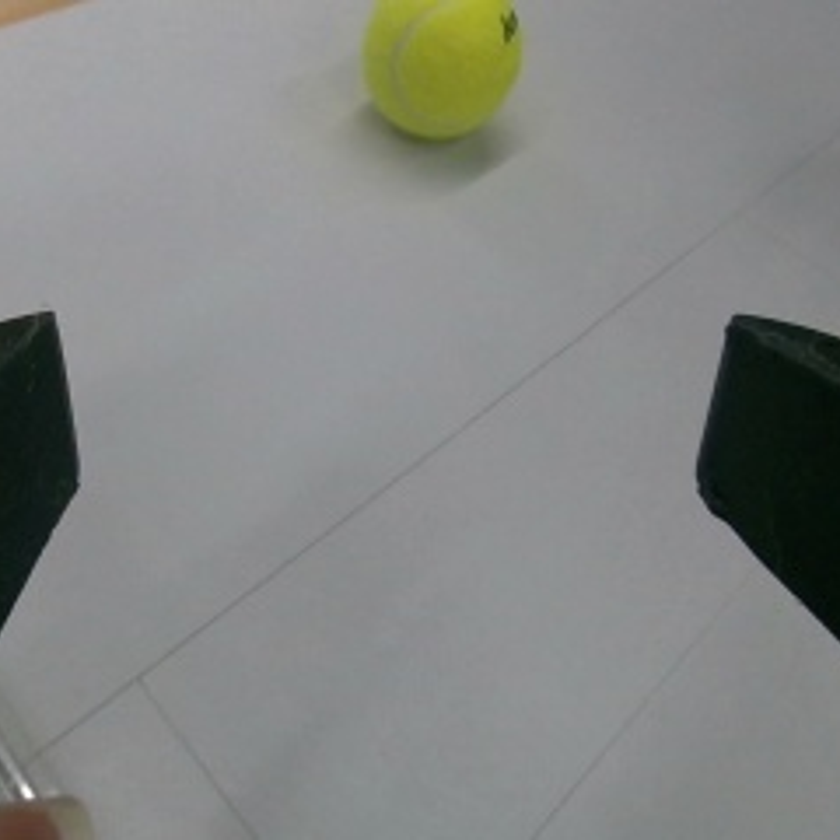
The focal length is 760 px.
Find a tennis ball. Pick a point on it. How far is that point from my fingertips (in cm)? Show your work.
Where the fingertips would meet: pixel (373, 387), depth ≈ 10.8 cm
Tennis ball: pixel (439, 43), depth ≈ 29.1 cm
Ahead = object depth − fingertip depth = 29.1 − 10.8 = 18.3 cm
Right of the fingertips ≈ 3.4 cm
Down from the fingertips ≈ -14.0 cm
Total distance = √(ahead² + right² + down²) = √(18.3² + 3.4² + (-14.0)²) = 23.3 cm
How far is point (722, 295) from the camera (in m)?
0.300
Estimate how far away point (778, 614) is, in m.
0.221
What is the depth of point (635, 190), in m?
0.333
